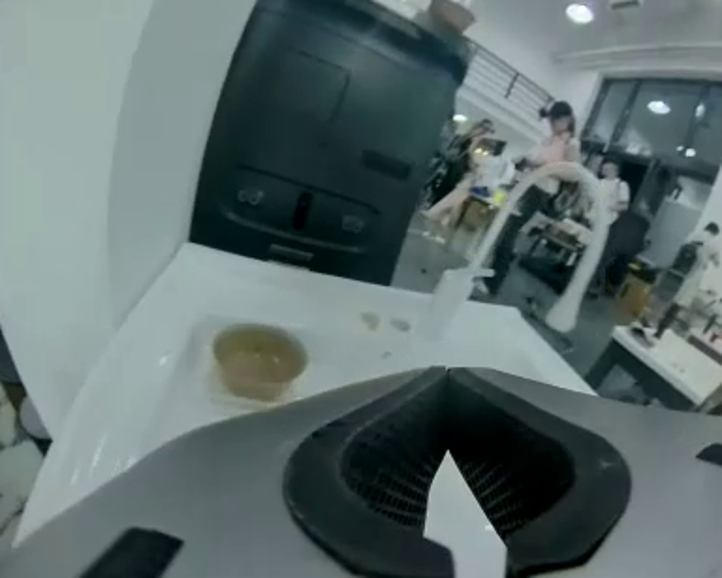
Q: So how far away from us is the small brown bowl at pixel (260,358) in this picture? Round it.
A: Estimated at 39 cm.
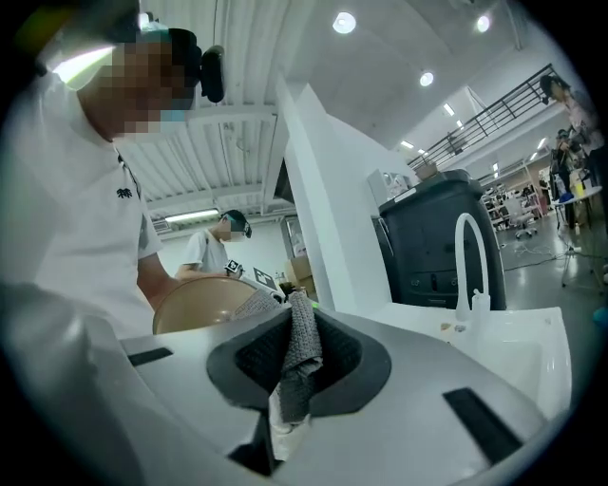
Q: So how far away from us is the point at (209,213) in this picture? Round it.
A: Estimated at 273 cm.
